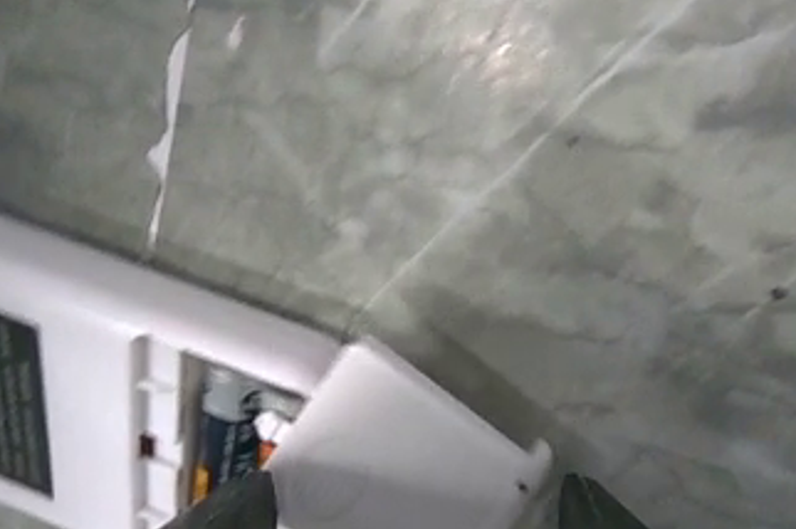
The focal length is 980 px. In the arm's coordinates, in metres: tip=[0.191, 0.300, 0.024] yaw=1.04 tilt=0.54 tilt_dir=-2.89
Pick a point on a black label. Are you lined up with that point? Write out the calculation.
Black label: pixel (3, 381)
Spot straight below the gripper: (413, 496)
Error right in the image: about -0.070 m
Error up in the image: about 0.009 m
Image right, in the arm's axes = (cos(yaw), sin(yaw)) = (cos(1.04), sin(1.04)) = (0.506, 0.862)
Image up, in the arm's axes = (-sin(yaw), cos(yaw)) = (-0.862, 0.506)
Move = error right * image right + error up * image up = -0.070 * (0.506, 0.862) + 0.009 * (-0.862, 0.506) = (-0.043, -0.056) m
Goal = tip + move = (0.191, 0.300) + (-0.043, -0.056) = (0.148, 0.244) m
Length of the move = sqrt((-0.043)^2 + (-0.056)^2) = 0.071 m
Lined up (within 0.02 m)? 0.071 >= 0.02, so no
